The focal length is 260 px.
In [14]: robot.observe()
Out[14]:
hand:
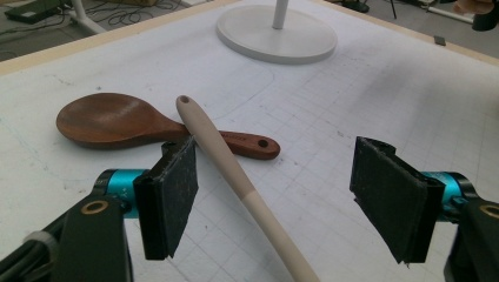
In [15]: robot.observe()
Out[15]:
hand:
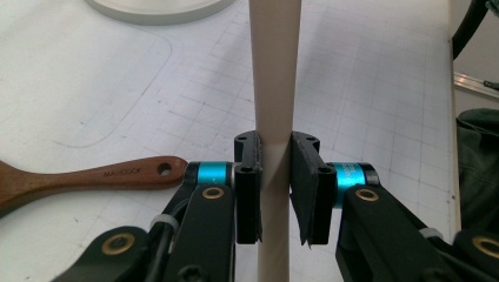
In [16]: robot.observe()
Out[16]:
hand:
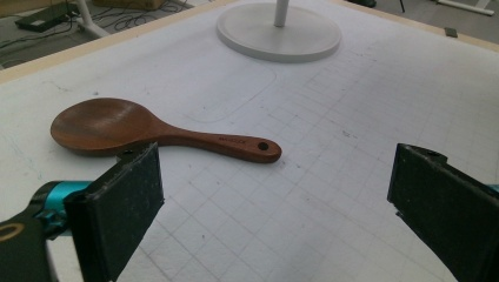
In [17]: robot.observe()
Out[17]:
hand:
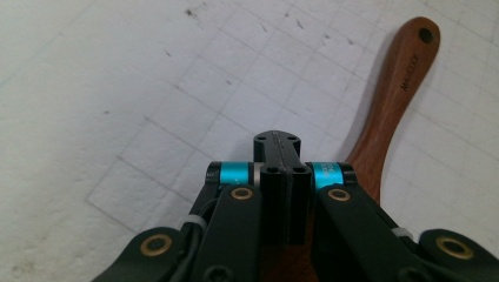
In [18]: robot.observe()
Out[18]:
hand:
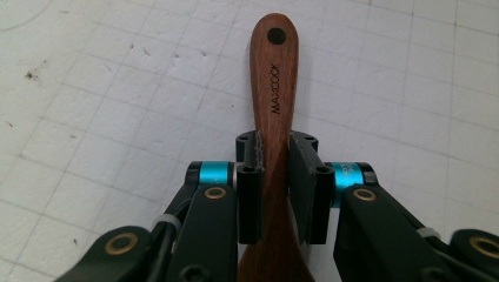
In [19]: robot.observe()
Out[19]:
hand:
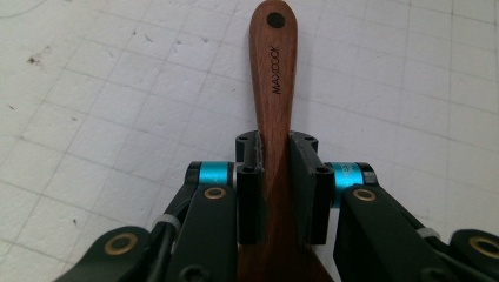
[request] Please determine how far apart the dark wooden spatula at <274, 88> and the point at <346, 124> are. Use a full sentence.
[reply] The distance of the dark wooden spatula at <274, 88> from the point at <346, 124> is about 44 mm.
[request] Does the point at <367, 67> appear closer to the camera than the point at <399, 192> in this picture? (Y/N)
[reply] N
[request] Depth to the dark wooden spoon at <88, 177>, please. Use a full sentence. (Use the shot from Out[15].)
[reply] The z-distance from the camera to the dark wooden spoon at <88, 177> is 177 mm.
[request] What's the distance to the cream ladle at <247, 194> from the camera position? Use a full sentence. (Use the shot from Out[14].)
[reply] The z-distance from the camera to the cream ladle at <247, 194> is 191 mm.
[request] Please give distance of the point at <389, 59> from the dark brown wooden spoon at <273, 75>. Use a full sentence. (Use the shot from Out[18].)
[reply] The point at <389, 59> and the dark brown wooden spoon at <273, 75> sit about 74 mm from each other.
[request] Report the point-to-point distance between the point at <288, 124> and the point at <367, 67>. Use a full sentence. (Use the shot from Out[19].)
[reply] The segment joining the point at <288, 124> and the point at <367, 67> has a length of 66 mm.
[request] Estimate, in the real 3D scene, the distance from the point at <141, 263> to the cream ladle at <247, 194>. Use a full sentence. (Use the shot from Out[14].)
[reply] The point at <141, 263> and the cream ladle at <247, 194> are 86 mm apart.
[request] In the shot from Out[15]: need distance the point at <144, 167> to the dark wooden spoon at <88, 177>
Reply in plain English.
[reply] Straight-line distance, the point at <144, 167> to the dark wooden spoon at <88, 177>: 38 mm.
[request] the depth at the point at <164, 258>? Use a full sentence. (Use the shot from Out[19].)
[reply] Seen from the camera, the point at <164, 258> lies at a depth of 54 mm.
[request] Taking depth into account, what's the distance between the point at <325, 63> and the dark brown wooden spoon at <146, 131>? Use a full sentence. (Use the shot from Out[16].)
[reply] A straight line from the point at <325, 63> to the dark brown wooden spoon at <146, 131> would be 267 mm long.
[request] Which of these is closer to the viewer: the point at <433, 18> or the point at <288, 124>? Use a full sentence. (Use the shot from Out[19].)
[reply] Of the point at <433, 18> and the point at <288, 124>, the shallower in depth is the point at <288, 124>.
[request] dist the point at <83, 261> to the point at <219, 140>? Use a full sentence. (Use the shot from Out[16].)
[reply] A straight line from the point at <83, 261> to the point at <219, 140> would be 175 mm long.
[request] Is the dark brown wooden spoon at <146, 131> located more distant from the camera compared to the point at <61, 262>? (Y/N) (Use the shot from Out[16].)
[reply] Y
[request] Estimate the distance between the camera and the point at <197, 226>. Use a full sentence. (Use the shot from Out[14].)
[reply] The distance between the lens and the point at <197, 226> is 195 mm.
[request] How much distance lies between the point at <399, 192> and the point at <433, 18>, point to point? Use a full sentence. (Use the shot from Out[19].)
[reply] Between the point at <399, 192> and the point at <433, 18>, the distance is 105 mm.
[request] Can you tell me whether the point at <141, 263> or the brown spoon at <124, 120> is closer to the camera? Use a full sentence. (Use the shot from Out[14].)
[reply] Comparing the point at <141, 263> with the brown spoon at <124, 120>, the nearer to the camera is the point at <141, 263>.
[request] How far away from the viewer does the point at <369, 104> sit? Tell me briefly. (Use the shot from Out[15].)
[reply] The depth of the point at <369, 104> is 240 mm.
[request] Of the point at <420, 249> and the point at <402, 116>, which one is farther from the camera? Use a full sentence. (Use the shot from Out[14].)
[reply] Between the point at <402, 116> and the point at <420, 249>, the more distant from the lens is the point at <402, 116>.
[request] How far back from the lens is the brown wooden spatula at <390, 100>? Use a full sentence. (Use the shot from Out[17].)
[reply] The estimated depth of the brown wooden spatula at <390, 100> from the camera is 116 mm.
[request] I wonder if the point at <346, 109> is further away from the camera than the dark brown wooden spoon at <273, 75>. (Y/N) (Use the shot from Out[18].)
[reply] Y
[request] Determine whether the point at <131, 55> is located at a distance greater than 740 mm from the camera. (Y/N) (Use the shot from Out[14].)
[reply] N
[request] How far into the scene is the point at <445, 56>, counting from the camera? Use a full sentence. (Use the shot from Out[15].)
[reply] Seen from the camera, the point at <445, 56> lies at a depth of 281 mm.
